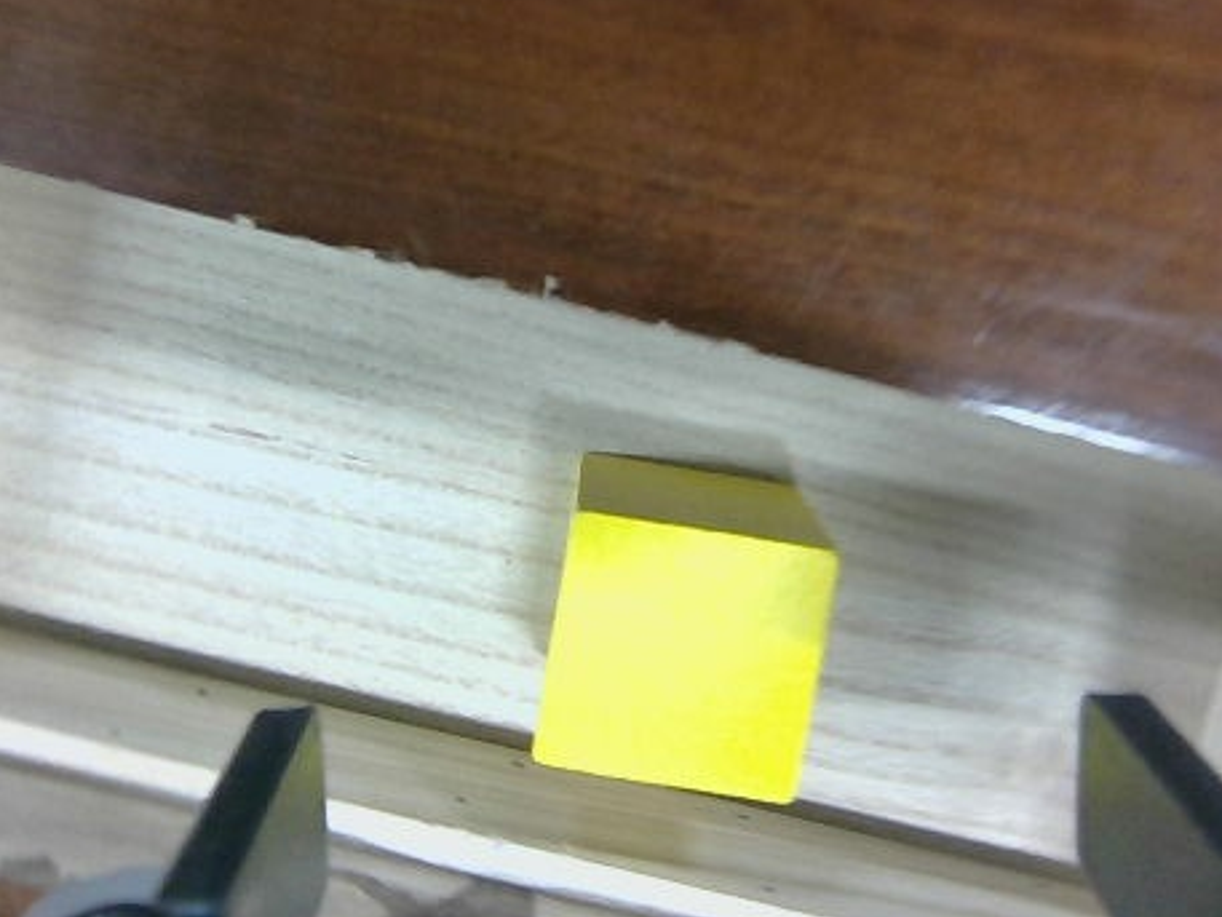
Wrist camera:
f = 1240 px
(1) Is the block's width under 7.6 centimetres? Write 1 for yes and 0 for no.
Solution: 1
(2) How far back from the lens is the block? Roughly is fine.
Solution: 24 centimetres.
